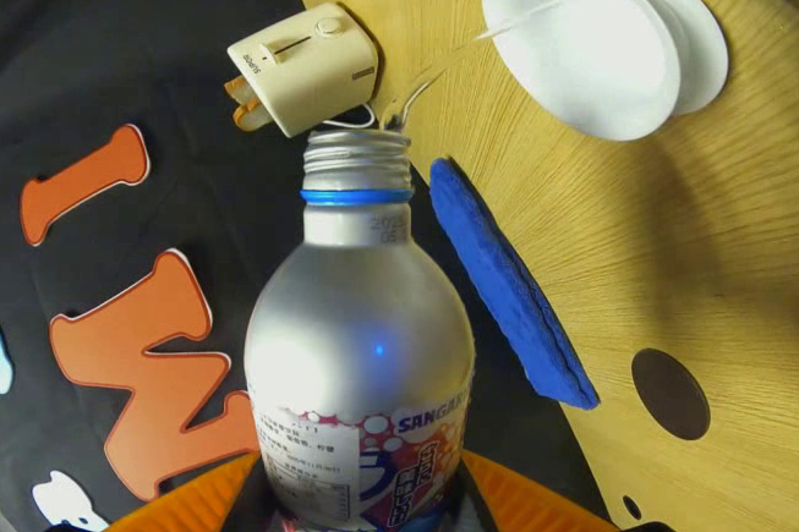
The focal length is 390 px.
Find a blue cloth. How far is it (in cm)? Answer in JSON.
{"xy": [497, 272], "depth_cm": 41.2}
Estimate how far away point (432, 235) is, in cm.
57.9
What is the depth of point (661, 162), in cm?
14.6
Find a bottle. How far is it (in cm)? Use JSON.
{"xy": [361, 333], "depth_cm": 8.5}
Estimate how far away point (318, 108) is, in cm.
45.9
